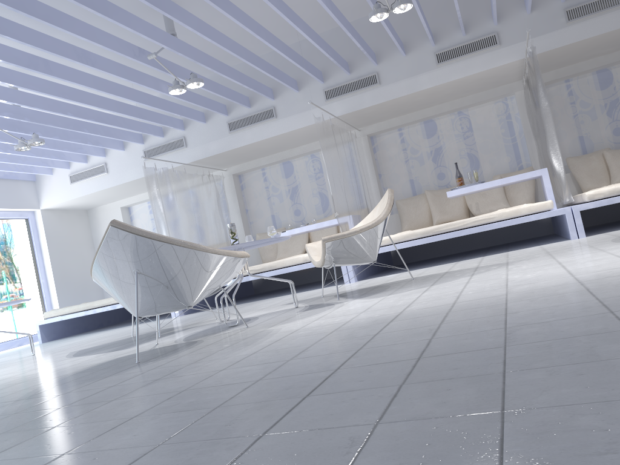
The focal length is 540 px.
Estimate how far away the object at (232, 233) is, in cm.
402.3
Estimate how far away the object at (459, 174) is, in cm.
620.2
